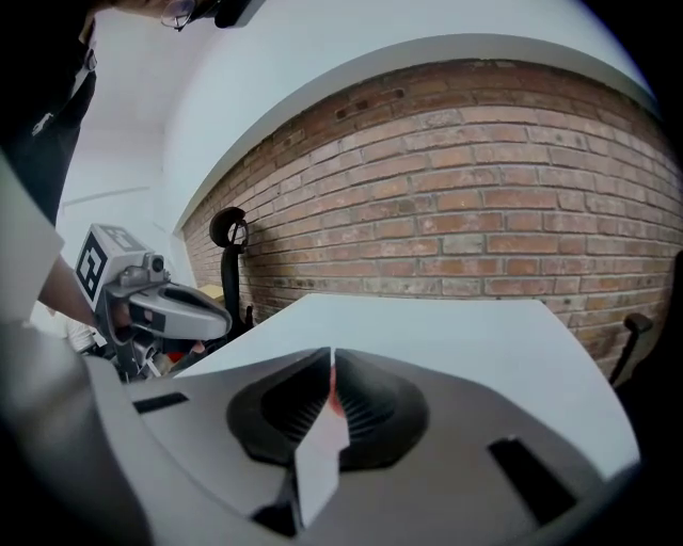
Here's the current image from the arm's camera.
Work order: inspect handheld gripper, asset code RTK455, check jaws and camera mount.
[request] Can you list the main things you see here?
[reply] There is a brick wall, a white tabletop, gripper jaws in the foreground, a second handheld device with a black-and-white marker, and part of a person.
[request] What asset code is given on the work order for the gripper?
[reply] The asset code on the work order is RTK455.
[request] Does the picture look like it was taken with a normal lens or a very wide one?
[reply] A very wide, fisheye-like lens.
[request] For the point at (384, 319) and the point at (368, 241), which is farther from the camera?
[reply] the point at (368, 241)
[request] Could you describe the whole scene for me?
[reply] A gripper's jaws fill the foreground, in front of a white tabletop with a brick wall behind it. On the left, part of a person in dark clothing is visible, along with another grey and white device carrying a black-and-white square marker. The view is strongly curved, with dark corners.
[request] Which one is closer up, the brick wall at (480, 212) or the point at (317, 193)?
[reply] the brick wall at (480, 212)
